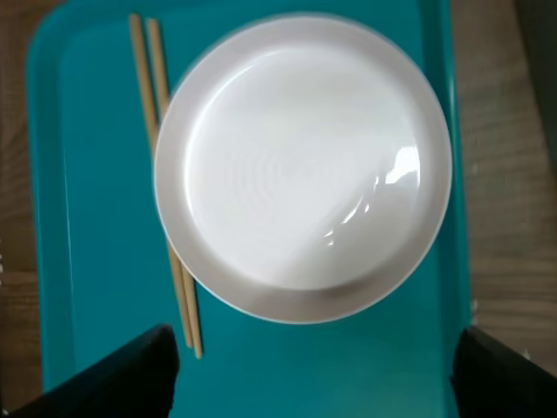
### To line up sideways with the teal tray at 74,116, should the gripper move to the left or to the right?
left

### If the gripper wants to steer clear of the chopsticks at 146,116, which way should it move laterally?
right

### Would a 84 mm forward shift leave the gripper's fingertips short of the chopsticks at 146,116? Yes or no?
yes

